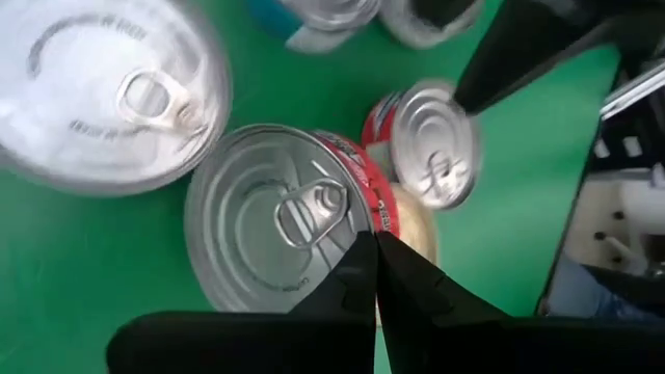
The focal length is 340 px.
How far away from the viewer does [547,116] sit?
0.376 metres

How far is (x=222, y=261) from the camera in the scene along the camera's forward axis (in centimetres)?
12.7

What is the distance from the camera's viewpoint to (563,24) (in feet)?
0.417

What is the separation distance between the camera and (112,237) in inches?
5.64

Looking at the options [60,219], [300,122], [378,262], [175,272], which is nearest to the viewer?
[378,262]

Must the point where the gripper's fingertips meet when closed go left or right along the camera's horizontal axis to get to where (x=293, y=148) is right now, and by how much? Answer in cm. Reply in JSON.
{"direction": "left", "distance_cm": 2.5}

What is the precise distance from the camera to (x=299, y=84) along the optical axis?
0.197 meters

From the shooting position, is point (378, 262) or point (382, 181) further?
point (382, 181)

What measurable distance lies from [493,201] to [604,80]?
0.324 metres

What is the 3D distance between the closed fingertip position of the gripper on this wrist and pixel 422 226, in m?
0.070

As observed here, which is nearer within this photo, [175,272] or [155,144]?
[155,144]

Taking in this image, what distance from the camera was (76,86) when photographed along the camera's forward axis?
0.353 ft

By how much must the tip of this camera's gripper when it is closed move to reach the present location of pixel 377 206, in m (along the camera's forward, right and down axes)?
(0.006, 0.004, -0.013)

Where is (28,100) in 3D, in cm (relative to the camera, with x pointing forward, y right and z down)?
(10.1, -9.3, -2.7)

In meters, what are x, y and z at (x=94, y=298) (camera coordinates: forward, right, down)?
(0.139, -0.101, 0.045)

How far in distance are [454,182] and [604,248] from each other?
172.8cm

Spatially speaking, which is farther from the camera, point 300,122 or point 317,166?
point 300,122

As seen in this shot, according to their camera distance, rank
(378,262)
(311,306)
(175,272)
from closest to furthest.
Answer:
(311,306) < (378,262) < (175,272)

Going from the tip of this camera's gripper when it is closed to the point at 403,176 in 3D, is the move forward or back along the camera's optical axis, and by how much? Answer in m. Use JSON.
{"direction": "forward", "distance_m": 0.086}

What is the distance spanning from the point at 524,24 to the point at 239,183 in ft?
0.421

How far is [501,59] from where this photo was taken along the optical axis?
134 millimetres

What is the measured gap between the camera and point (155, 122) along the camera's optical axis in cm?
12.1

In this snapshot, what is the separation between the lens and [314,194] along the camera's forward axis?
0.115m

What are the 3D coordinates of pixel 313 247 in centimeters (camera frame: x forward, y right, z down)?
(11.7, -0.8, 2.0)

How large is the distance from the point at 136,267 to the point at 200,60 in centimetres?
9.4

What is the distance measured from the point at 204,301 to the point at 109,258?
4.6 cm

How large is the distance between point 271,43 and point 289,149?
0.327 feet
